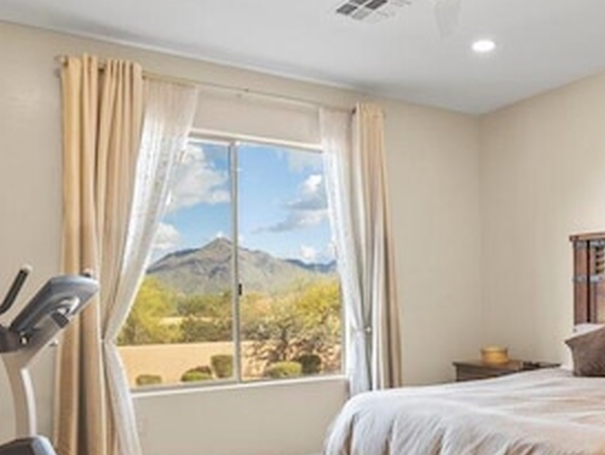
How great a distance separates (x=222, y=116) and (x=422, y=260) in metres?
2.01

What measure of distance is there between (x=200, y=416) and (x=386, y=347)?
60.5 inches

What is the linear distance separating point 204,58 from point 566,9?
2.41 metres

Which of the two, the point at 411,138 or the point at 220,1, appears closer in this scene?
the point at 220,1

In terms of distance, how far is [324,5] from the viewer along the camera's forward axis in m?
3.90

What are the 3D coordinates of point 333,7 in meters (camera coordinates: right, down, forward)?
(0.21, -1.24, 3.92)

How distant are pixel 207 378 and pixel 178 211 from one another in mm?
1210

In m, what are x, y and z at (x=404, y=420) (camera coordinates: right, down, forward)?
(0.50, 0.95, 2.99)

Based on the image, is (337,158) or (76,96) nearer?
(76,96)

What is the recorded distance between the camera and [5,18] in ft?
13.9

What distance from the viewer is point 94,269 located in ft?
13.5

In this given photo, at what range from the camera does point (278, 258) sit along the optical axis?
5.07m

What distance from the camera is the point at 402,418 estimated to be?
3.01 m

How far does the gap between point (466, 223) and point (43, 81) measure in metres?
3.48

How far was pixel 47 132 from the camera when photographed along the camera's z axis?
4.30 metres

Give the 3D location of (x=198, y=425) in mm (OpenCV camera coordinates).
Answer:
(-711, 1391, 4448)

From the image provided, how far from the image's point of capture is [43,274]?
4182 mm

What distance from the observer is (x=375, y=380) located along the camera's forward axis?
16.2ft

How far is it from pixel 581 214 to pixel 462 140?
144 cm

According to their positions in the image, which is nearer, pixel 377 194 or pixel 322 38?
pixel 322 38

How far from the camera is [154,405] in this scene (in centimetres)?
434
